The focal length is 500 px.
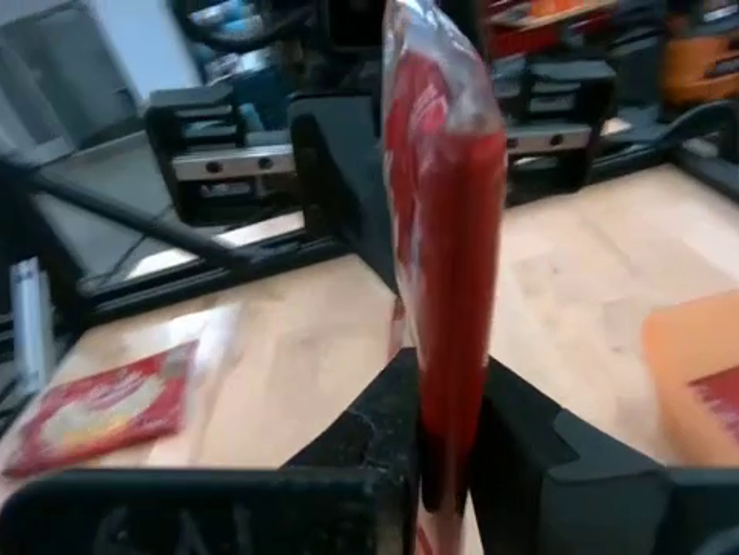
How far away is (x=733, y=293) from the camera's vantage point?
0.260 metres

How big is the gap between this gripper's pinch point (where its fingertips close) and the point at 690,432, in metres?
0.204

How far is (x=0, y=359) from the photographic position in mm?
619

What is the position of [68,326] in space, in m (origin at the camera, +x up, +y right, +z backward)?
(-0.060, -0.372, -0.624)

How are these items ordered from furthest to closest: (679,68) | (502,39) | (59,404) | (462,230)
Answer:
(502,39), (679,68), (59,404), (462,230)

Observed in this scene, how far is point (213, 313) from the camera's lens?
22.36 inches

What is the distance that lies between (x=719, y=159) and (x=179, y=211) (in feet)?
1.676

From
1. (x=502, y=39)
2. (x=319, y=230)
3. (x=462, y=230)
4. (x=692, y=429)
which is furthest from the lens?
(x=502, y=39)

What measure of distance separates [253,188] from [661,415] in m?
0.259

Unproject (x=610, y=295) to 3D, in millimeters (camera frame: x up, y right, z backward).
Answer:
(-14, 192, -389)

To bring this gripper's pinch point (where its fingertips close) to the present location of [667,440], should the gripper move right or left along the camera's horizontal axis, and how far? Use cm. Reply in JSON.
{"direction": "right", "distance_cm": 15.5}

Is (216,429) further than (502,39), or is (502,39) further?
(502,39)

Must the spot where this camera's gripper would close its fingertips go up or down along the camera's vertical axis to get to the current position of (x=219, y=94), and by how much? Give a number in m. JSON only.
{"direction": "up", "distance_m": 0.087}

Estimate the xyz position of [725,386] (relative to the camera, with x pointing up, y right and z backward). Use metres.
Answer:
(-0.058, 0.191, -0.258)

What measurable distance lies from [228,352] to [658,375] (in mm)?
373

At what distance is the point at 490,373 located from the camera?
88mm

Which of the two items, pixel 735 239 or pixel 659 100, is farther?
pixel 659 100

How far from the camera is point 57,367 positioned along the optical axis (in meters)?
0.574

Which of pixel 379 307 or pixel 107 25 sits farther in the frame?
pixel 107 25

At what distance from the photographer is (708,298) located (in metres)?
0.261

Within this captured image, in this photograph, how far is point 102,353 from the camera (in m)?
0.569

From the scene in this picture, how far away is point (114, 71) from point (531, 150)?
5.672 metres

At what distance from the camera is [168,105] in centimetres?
17.9

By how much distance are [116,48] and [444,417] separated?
5.632m

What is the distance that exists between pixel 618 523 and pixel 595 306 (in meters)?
0.376

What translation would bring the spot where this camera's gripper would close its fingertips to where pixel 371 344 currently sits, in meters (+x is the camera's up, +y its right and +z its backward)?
(-0.039, -0.012, -0.321)

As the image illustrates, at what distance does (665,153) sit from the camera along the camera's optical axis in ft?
1.734
